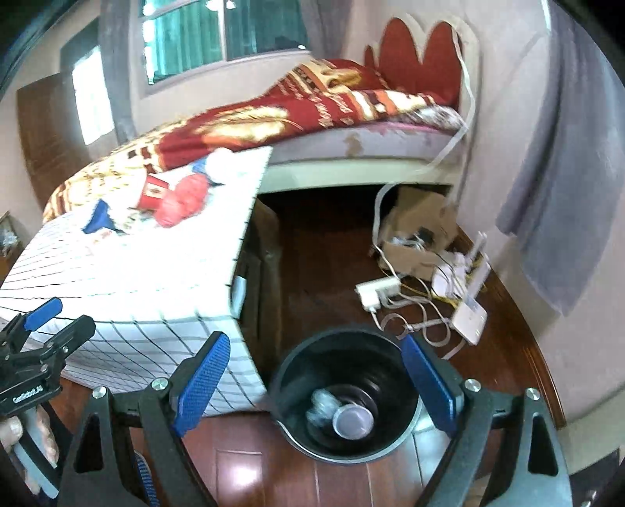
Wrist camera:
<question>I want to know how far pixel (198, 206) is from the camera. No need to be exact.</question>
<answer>13 in</answer>
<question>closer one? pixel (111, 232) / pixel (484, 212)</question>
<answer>pixel (111, 232)</answer>
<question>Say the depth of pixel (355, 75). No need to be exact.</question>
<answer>41 in</answer>
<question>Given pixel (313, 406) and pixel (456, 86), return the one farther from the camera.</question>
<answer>pixel (456, 86)</answer>
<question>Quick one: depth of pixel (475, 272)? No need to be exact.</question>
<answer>26 in</answer>
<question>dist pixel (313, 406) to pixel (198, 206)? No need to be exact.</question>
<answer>19 in</answer>
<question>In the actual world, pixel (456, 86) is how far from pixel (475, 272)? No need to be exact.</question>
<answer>27 in</answer>
